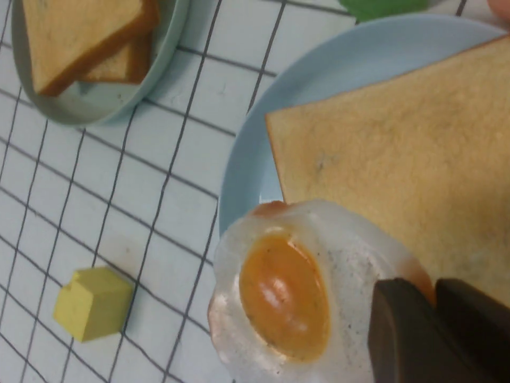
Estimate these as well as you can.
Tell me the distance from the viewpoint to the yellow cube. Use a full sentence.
The yellow cube sits 12.9 inches from the camera.
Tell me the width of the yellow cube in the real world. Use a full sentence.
The real width of the yellow cube is roughly 2.0 inches.
